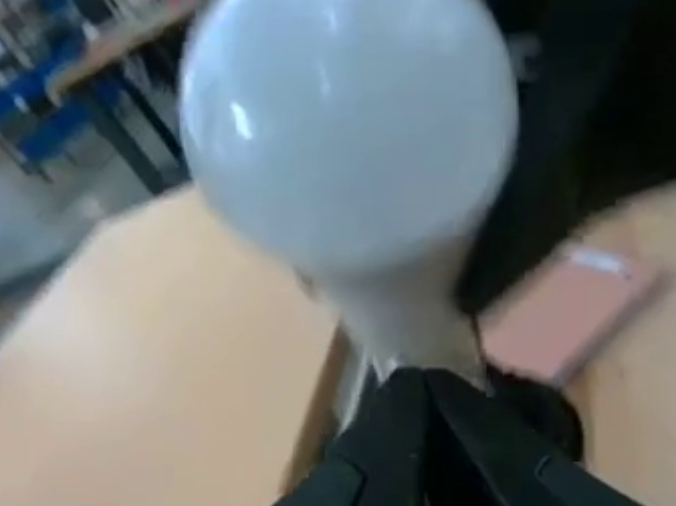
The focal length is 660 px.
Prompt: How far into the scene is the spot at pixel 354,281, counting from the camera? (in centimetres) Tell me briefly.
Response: 11.2 centimeters from the camera.

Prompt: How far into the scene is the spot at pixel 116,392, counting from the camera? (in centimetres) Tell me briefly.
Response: 73.0 centimeters from the camera.

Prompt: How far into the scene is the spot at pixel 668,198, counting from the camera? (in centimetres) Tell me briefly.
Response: 50.9 centimeters from the camera.

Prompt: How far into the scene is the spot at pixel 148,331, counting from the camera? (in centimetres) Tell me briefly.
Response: 81.3 centimeters from the camera.

